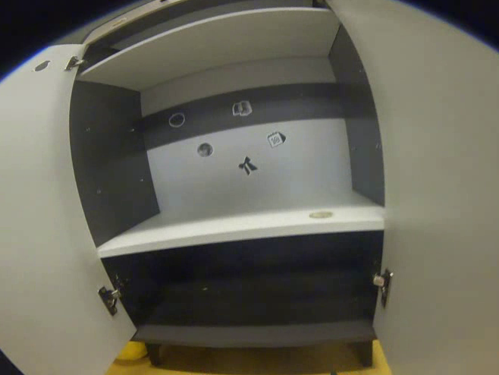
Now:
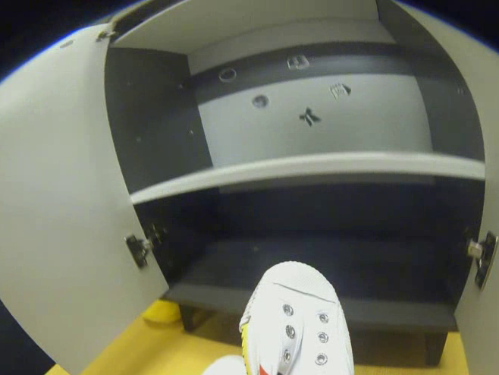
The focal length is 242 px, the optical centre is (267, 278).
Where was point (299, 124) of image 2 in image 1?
[238, 173]
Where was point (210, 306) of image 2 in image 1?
[174, 342]
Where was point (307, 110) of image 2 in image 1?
[246, 159]
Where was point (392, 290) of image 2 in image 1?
[323, 314]
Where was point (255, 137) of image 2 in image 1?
[198, 186]
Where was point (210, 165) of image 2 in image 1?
[158, 212]
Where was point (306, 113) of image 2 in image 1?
[245, 162]
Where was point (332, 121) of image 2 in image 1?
[267, 170]
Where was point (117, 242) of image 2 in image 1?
[90, 294]
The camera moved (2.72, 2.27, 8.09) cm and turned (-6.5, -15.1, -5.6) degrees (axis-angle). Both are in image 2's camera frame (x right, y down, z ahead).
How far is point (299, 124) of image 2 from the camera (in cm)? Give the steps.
Same point in image 1: (238, 173)
Lens distortion: too large to triangulate
Estimated depth ≈ 39.8 cm
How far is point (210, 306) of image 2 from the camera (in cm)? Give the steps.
Same point in image 1: (174, 342)
Lens distortion: too large to triangulate
Estimated depth ≈ 34.7 cm
